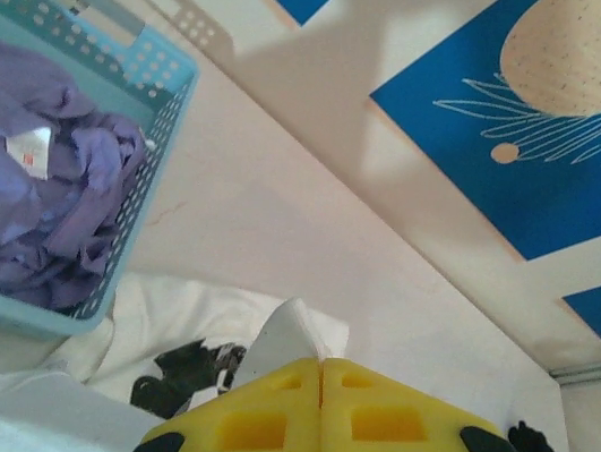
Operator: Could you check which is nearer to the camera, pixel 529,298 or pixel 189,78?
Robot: pixel 189,78
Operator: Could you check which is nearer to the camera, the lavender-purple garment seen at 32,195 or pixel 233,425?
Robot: pixel 233,425
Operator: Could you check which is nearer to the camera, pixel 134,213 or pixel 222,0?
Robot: pixel 134,213
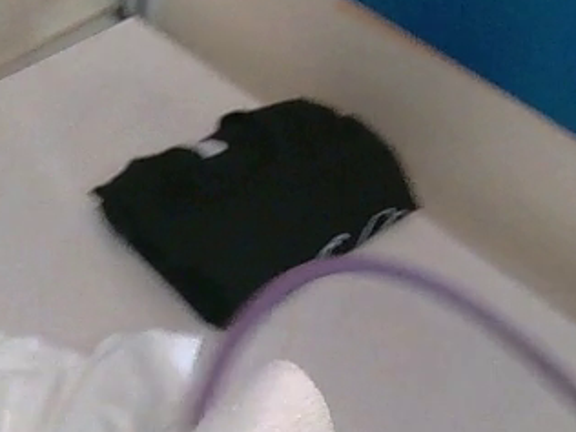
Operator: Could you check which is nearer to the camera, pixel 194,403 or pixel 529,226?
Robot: pixel 194,403
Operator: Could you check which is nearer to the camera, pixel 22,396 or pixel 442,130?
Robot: pixel 22,396
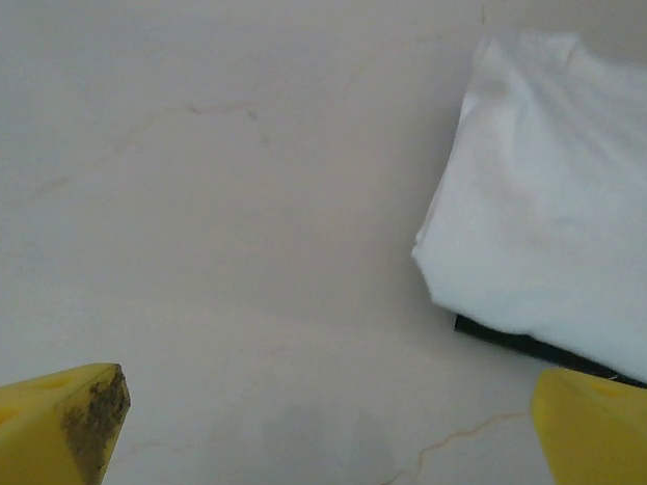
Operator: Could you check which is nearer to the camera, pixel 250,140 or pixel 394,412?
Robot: pixel 394,412
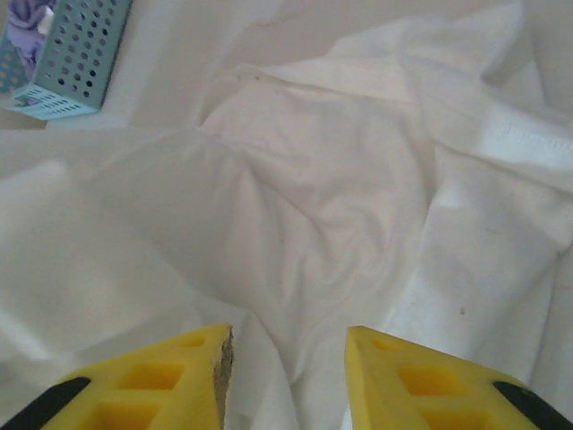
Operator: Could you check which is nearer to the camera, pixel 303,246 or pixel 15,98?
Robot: pixel 303,246
